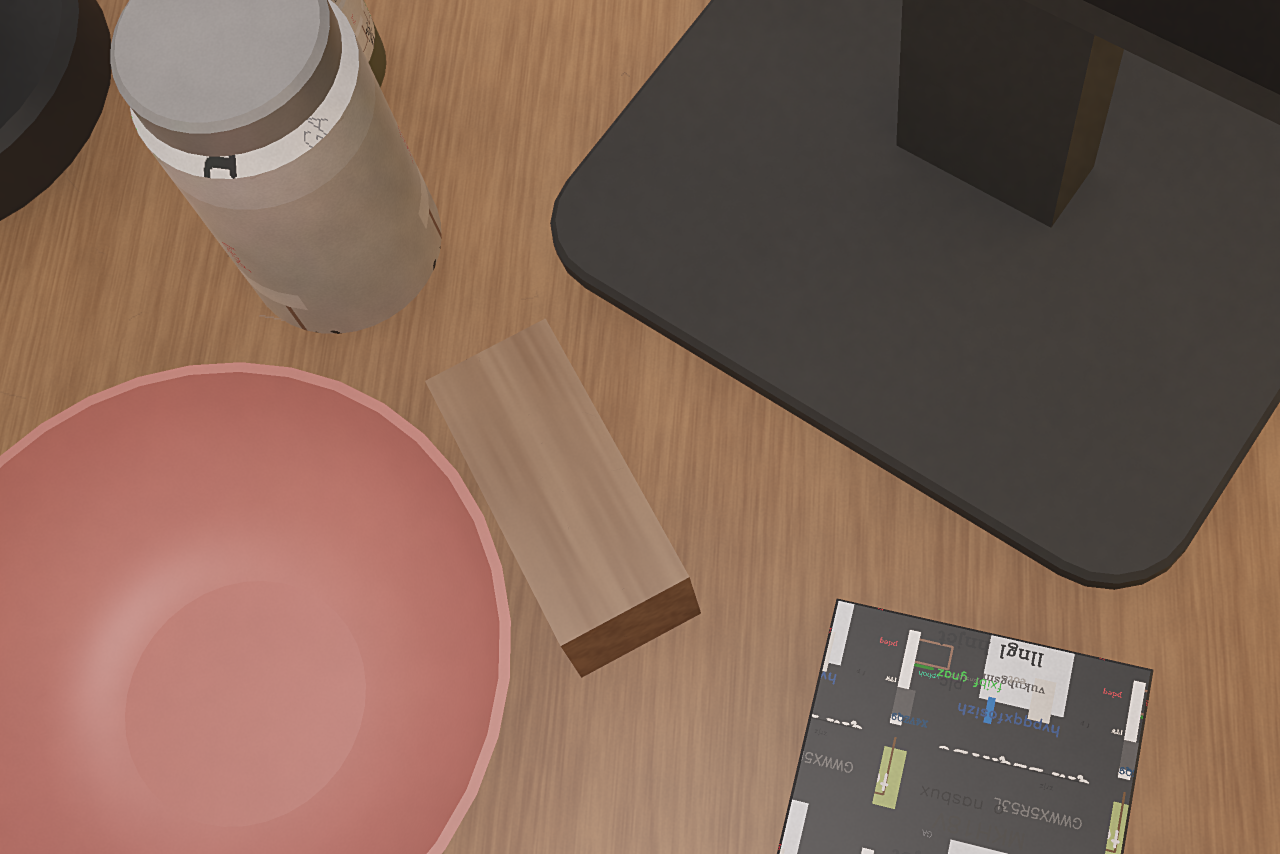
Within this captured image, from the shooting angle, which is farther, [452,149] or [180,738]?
[452,149]

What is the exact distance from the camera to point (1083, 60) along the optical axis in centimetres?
41.8

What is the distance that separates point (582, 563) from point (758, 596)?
0.192 feet

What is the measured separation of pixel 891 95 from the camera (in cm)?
52.1

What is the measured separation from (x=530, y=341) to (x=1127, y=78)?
0.676ft

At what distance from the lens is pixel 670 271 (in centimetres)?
50.7

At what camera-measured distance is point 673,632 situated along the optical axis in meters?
0.475

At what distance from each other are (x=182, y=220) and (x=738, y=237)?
0.188 meters

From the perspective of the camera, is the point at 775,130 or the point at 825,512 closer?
the point at 825,512

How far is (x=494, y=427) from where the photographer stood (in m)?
0.466

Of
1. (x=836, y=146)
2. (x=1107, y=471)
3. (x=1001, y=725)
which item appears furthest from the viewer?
(x=836, y=146)

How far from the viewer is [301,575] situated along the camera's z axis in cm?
49.0

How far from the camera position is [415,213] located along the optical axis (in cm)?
49.7

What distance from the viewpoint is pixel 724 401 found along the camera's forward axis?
500 mm

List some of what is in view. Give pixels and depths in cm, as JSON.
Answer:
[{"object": "block", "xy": [564, 498], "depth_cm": 45.5}]

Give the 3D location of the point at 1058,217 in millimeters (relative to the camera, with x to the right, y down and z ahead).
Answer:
(127, -64, 498)

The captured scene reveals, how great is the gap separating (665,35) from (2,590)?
0.274 metres

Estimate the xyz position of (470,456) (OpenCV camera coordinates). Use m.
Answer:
(-0.048, 0.008, 0.463)
